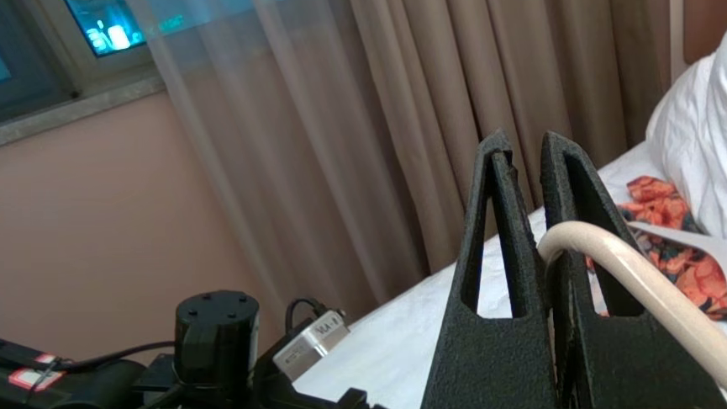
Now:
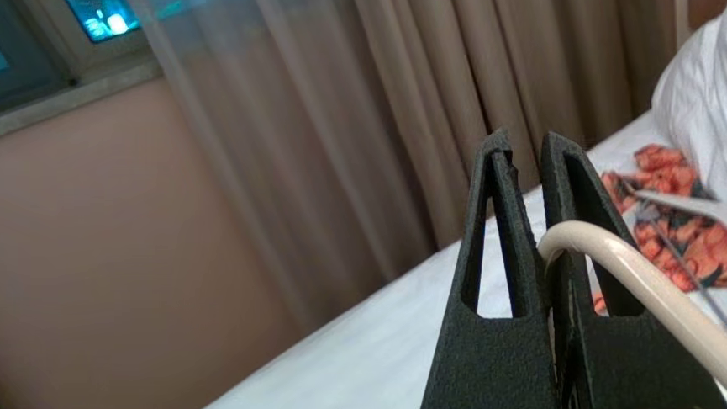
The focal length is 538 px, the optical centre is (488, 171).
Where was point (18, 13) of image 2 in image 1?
[25, 25]
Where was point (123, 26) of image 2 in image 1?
[128, 40]
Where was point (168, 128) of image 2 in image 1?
[166, 142]
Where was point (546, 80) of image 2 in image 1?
[542, 108]
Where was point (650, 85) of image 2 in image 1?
[644, 117]
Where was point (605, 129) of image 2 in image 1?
[600, 159]
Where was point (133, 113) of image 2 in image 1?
[132, 126]
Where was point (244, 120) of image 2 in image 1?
[243, 138]
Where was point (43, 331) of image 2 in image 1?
[26, 343]
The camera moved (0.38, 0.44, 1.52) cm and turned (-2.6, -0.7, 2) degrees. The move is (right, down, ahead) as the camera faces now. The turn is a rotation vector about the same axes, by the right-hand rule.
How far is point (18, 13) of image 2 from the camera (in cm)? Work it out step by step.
In image 1: (25, 25)
Lens distortion: too large to triangulate
Depth by eye ~ 125.8 cm
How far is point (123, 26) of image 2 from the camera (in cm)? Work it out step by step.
In image 1: (128, 40)
Lens distortion: small
Corrected for the turn = (128, 40) rotated by (2.6, 0.7, -2) degrees = (129, 28)
Disparity in x = 129 - 123 = 6 px, too small to triangulate
Depth by eye ~ 138.4 cm
